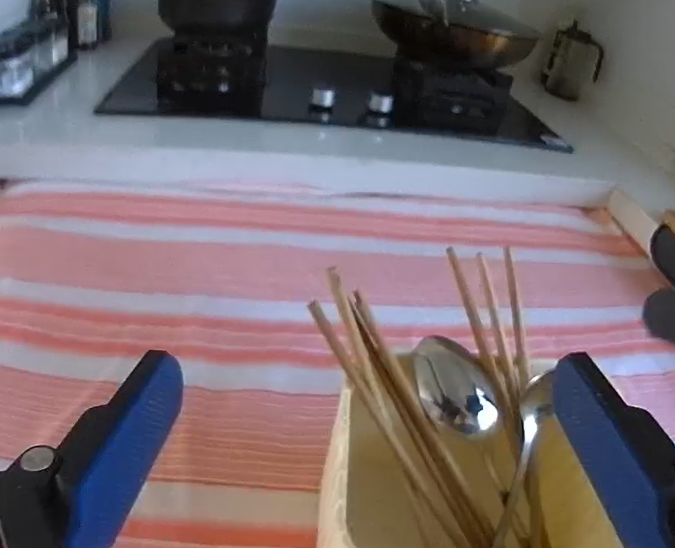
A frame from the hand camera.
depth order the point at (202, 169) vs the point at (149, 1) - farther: point at (149, 1)
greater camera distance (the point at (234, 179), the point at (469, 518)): point at (234, 179)
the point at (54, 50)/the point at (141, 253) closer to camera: point at (141, 253)
